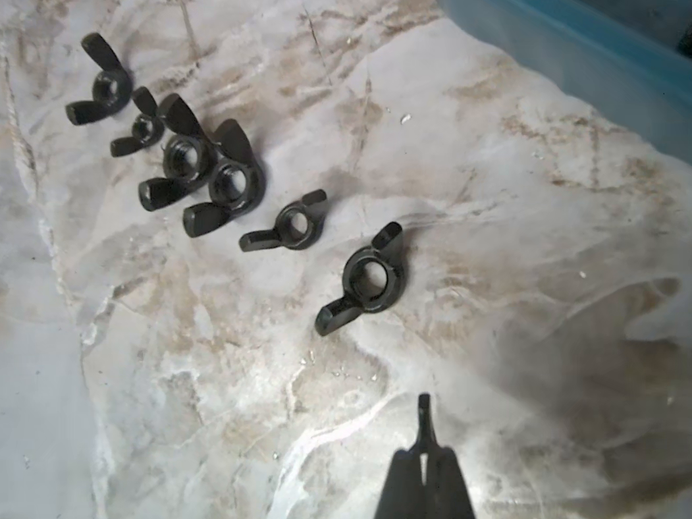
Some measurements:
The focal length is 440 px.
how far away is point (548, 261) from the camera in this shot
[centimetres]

Approximately 13.0 cm.

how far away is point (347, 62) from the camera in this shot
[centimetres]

Approximately 16.0 cm.

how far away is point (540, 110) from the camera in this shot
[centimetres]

Approximately 13.1 cm.

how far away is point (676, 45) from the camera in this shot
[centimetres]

Approximately 11.1 cm.

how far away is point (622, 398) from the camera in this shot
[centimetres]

Approximately 12.1 cm.

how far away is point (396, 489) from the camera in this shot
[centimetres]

Approximately 8.3 cm.

